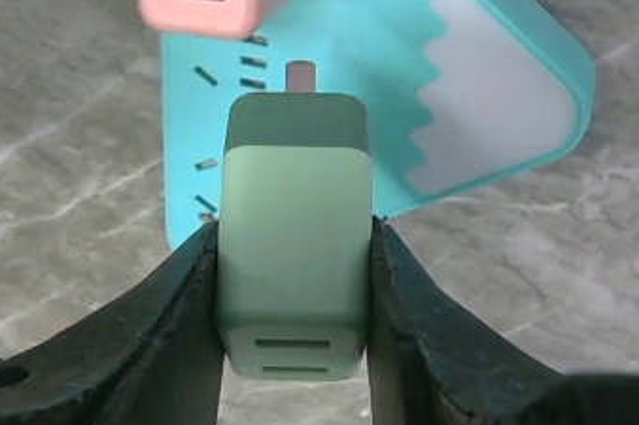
**Question:** If the items were listed from top to bottom as they appear in the image, would the teal power strip come after the green plug?
**Answer:** no

**Question:** A box must be placed so both the teal power strip and the green plug are to its left in the image. Which one should it sit just beside, the green plug or the teal power strip?
**Answer:** the teal power strip

**Question:** Would the teal power strip appear on the left or right if this photo were shown unmirrored?
**Answer:** right

**Question:** A scanner reads this picture one horizontal line at a time, beginning with the top line. Which of the green plug or the teal power strip does it reach first?
**Answer:** the teal power strip

**Question:** Would a depth camera at this viewpoint give the teal power strip a greater depth reading than the green plug?
**Answer:** yes

